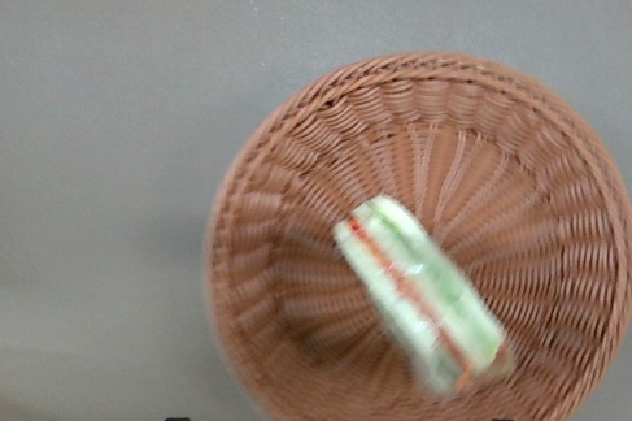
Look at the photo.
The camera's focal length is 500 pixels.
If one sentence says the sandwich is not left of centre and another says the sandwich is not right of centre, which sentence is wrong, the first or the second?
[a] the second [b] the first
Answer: a
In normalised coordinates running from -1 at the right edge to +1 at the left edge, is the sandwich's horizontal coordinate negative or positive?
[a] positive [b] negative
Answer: b
